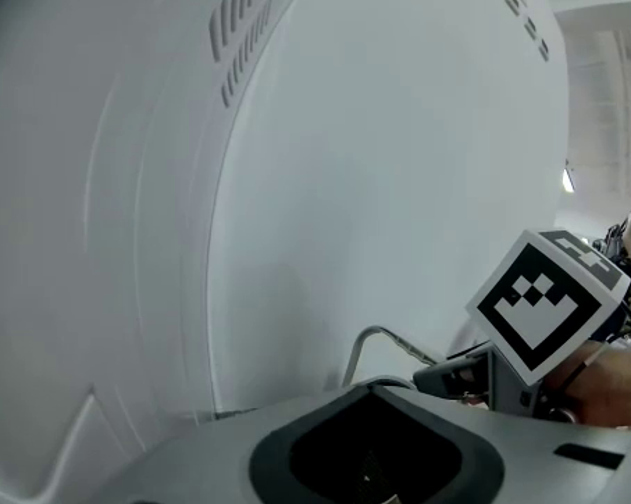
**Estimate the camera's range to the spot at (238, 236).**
about 28.7 centimeters

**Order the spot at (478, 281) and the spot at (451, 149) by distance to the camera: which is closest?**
the spot at (451, 149)

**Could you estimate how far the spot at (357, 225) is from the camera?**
about 33.4 centimeters

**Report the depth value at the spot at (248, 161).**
about 27.0 centimeters

